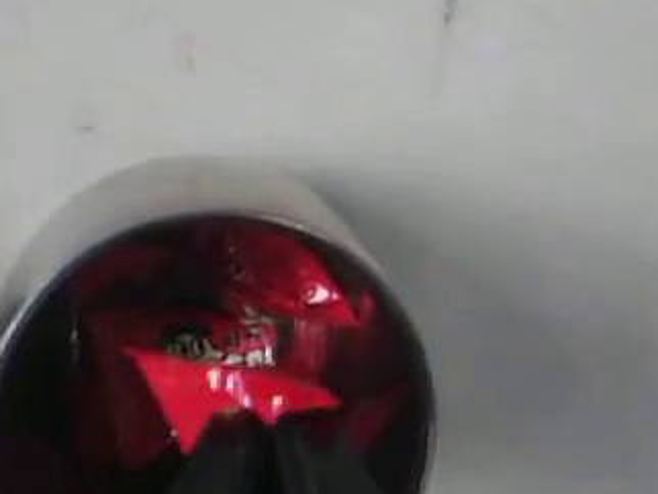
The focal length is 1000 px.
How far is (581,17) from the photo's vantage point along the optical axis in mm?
224

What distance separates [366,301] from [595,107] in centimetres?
8.8

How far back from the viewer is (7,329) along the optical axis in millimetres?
138

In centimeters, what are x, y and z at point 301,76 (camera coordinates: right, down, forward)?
(-0.6, -3.7, 21.5)

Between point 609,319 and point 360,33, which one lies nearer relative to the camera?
point 360,33

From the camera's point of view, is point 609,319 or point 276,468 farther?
point 609,319

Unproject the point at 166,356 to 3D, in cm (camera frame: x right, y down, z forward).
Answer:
(-2.9, 1.9, 17.8)

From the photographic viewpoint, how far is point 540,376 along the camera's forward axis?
237 mm

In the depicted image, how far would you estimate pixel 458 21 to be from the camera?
220mm

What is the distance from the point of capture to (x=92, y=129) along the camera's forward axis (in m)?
0.210

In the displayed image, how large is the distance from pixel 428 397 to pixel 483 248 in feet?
0.265

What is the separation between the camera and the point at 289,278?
189 millimetres

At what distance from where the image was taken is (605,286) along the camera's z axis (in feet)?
0.776

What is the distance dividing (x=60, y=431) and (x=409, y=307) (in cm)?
8.5

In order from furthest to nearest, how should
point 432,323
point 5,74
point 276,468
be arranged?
point 432,323, point 5,74, point 276,468

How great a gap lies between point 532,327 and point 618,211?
33 millimetres

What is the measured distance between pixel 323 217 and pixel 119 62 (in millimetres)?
66

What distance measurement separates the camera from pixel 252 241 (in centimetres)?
18.7

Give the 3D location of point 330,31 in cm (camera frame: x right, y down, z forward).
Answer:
(0.0, -4.6, 21.5)

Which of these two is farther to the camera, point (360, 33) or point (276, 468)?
point (360, 33)

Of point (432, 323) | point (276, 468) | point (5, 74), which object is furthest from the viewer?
point (432, 323)

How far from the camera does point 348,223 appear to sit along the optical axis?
22.3 centimetres
